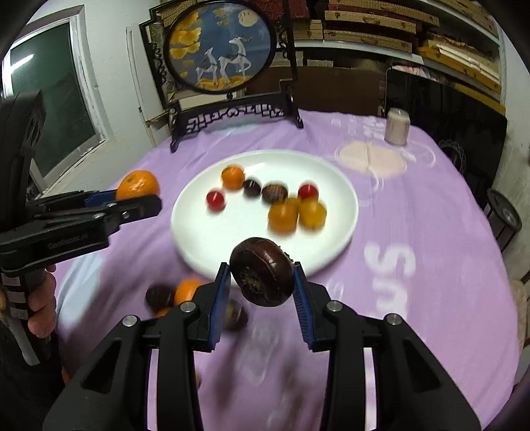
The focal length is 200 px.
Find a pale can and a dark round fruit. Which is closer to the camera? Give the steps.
Pale can: pixel (397, 126), depth ≈ 38.8 cm
Dark round fruit: pixel (262, 277), depth ≈ 10.3 cm
Depths: 10.3 < 38.8
Closer: dark round fruit
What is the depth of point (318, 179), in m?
0.315
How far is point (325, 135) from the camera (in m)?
0.474
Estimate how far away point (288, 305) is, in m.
0.195
